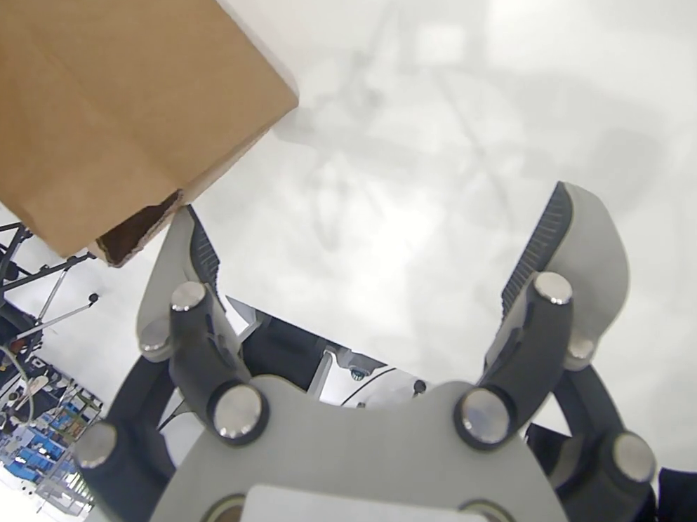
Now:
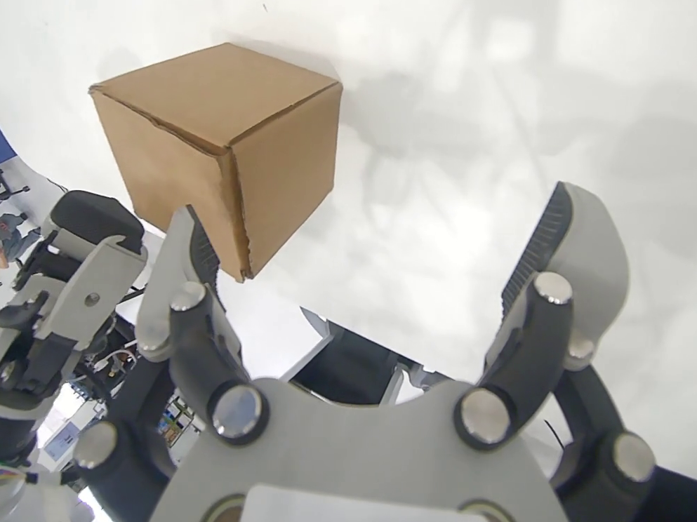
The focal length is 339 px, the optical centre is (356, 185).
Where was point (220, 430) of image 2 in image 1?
on the gripper
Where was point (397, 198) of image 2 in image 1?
[336, 186]
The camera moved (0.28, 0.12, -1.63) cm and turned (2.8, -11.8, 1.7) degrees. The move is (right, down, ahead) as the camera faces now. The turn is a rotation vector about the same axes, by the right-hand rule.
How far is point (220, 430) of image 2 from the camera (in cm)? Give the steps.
Match in image 1: it moves with the camera, so can't triangulate
Depth by eye ≈ 5.2 cm
